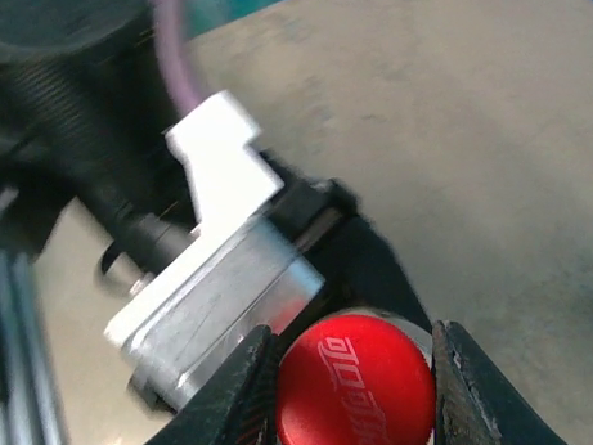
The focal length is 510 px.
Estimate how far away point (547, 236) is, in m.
0.448
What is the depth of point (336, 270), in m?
0.170
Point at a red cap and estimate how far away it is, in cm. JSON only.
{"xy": [353, 400], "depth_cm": 8.1}
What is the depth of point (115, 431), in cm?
38.1
